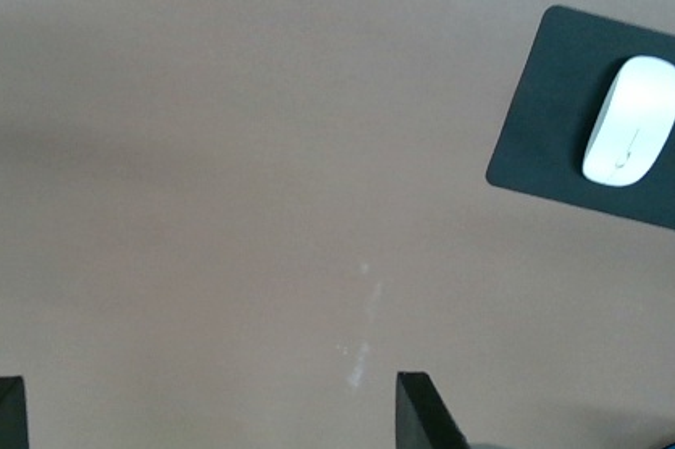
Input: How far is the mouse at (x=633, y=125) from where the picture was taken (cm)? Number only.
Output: 50.9
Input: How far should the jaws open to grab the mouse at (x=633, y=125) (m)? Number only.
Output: 0.060
